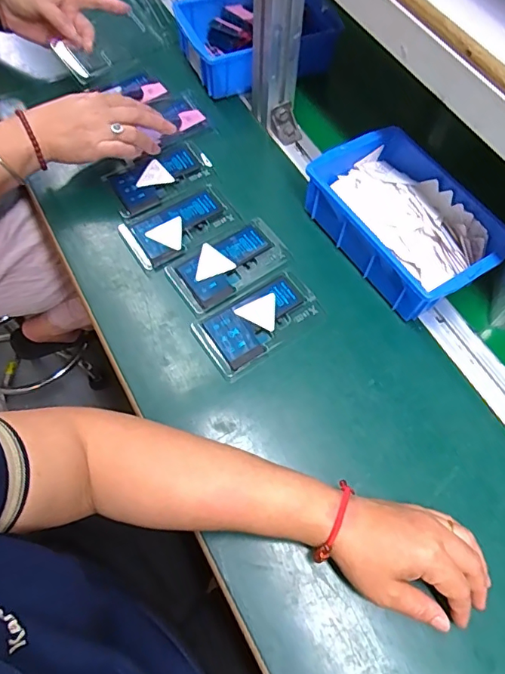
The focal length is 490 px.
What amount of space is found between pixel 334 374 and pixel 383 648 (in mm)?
228

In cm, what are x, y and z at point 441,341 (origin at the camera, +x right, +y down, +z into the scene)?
(19.6, 0.5, 50.3)

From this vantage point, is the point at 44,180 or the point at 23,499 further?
the point at 44,180

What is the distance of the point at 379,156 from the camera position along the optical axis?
1.849 ft

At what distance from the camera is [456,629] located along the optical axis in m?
0.391

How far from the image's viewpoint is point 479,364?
0.497 metres

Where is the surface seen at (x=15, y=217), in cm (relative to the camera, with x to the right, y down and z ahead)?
(-34.3, -17.3, 70.7)

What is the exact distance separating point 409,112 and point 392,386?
57.2cm

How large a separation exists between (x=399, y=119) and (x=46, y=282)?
2.126 ft

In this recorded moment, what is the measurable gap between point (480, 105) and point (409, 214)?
138 mm

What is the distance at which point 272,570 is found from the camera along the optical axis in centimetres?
40.7

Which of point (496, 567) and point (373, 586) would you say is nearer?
point (373, 586)

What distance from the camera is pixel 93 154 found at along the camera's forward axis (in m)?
0.530

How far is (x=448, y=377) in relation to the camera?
0.487 metres

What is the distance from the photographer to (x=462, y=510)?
1.404ft

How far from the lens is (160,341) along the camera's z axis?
49.5 centimetres

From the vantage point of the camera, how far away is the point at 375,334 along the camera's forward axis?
501 millimetres

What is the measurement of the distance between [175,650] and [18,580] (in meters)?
0.189

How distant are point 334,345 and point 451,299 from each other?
14.7 centimetres

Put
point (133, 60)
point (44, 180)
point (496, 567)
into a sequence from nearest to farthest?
point (496, 567) → point (44, 180) → point (133, 60)

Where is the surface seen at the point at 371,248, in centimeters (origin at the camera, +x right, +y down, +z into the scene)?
(12.1, -8.9, 49.0)

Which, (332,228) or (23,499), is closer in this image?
(23,499)

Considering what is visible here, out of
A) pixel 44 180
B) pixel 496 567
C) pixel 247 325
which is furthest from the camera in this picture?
pixel 44 180
